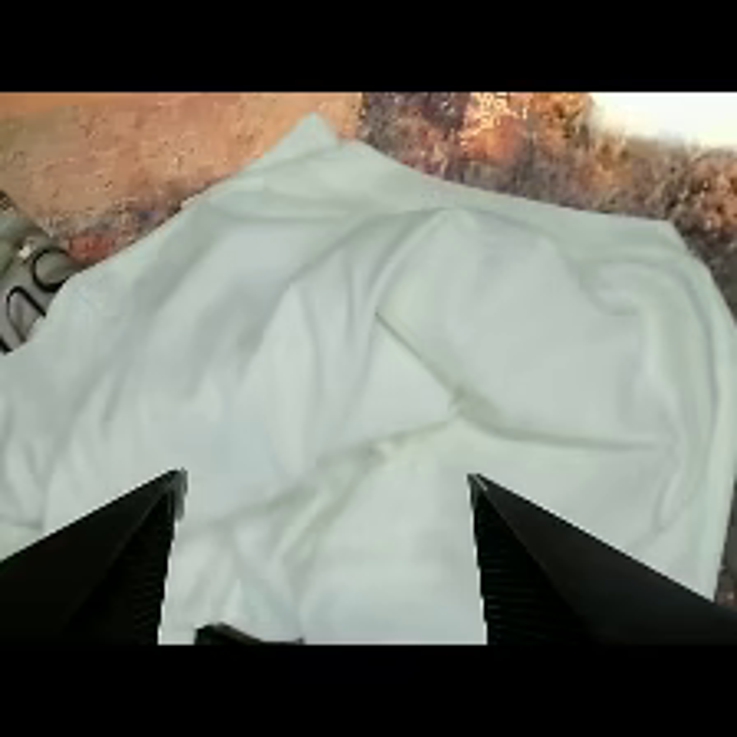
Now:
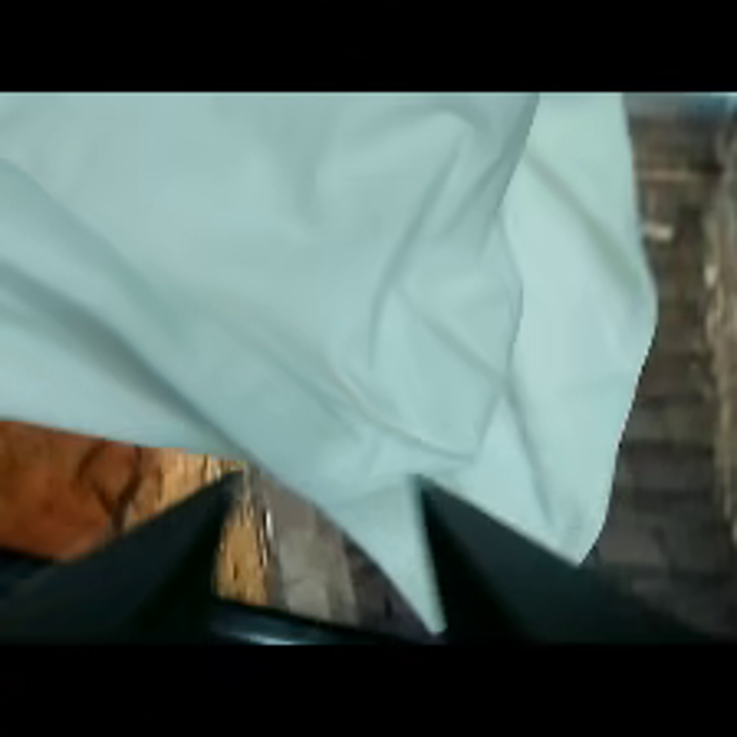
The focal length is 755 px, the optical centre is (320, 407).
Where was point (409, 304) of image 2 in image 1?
[717, 504]
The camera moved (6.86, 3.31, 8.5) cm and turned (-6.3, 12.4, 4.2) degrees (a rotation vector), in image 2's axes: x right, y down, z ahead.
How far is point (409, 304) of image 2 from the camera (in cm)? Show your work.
Same point in image 1: (717, 504)
Lens distortion: small
Without the rotation = (717, 504) rotated by (6.3, -12.4, -4.2) degrees = (528, 395)
Shift in x = 528 - 409 = 119 px
Pixels from centre = 528 - 320 = 208 px
Depth = (focal length * move right - pixels from centre * move ahead) / shift = (755 * 6.86 - 208 * 8.5) / 119 = (5179.3 - 1768) / 119 = 3411.3 / 119 = 28.7 cm
